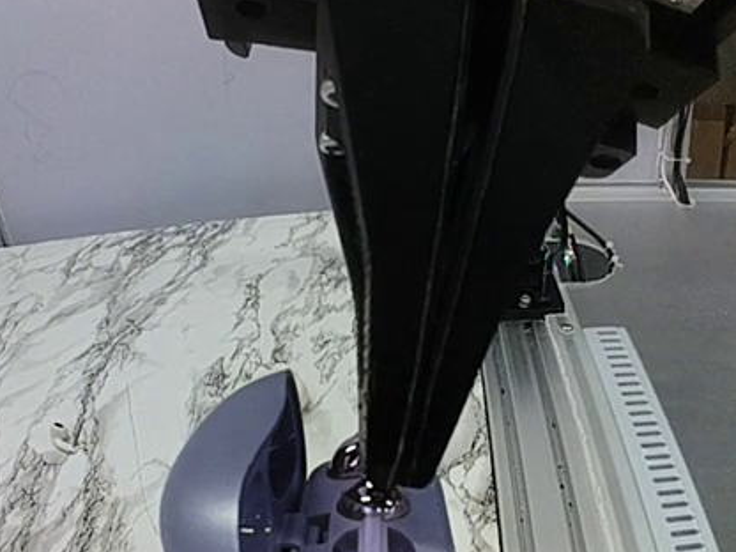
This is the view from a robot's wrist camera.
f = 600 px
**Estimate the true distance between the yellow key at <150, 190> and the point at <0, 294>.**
I'd need a view that shows the yellow key, and this one doesn't.

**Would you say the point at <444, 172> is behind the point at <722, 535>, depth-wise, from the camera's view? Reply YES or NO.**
NO

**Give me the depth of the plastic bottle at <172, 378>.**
I don't see a plastic bottle.

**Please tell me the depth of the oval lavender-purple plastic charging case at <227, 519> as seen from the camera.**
The camera is 2.7 inches from the oval lavender-purple plastic charging case at <227, 519>.

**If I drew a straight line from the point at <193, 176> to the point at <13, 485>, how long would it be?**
Close to 20.0 inches.

